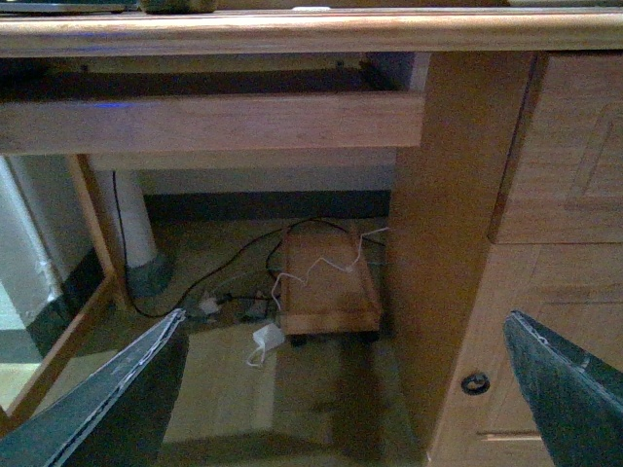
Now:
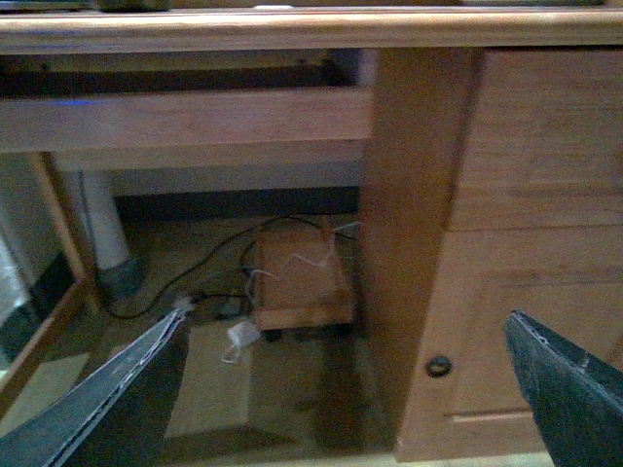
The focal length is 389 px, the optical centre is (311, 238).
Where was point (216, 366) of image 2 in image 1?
[241, 369]
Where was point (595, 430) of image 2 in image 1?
on the gripper
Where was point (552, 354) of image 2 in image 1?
on the gripper
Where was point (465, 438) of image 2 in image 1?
[499, 458]
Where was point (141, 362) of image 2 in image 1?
on the gripper
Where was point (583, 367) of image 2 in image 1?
on the gripper
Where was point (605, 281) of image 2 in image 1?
out of view
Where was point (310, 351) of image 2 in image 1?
[335, 358]
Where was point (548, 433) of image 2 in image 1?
on the gripper
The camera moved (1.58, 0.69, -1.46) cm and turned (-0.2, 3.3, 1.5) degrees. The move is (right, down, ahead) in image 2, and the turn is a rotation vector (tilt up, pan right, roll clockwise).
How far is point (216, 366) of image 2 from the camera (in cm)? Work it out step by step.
Match in image 1: (241, 369)
Lens distortion: small
Without the rotation = (241, 369) rotated by (0.2, -3.3, -1.5) degrees = (221, 371)
Shift in x = 221 - 216 = 5 px, too small to triangulate
Depth by eye ≈ 90.4 cm
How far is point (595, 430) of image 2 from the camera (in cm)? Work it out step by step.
Match in image 1: it moves with the camera, so can't triangulate
Depth by eye ≈ 7.4 cm
